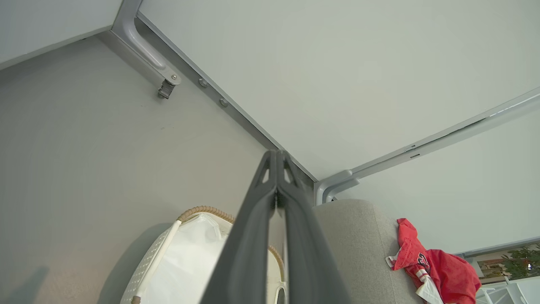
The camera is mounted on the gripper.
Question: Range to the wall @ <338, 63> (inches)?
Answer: The wall @ <338, 63> sits about 24.6 in away.

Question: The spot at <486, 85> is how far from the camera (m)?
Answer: The depth is 0.596 m.

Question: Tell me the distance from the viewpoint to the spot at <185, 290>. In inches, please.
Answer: Somewhere near 15.6 in.

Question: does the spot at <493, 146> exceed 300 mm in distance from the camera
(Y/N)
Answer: Y

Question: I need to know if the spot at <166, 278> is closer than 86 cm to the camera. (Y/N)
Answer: Y

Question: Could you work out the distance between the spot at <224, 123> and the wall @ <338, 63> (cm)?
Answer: About 45.1 cm apart.

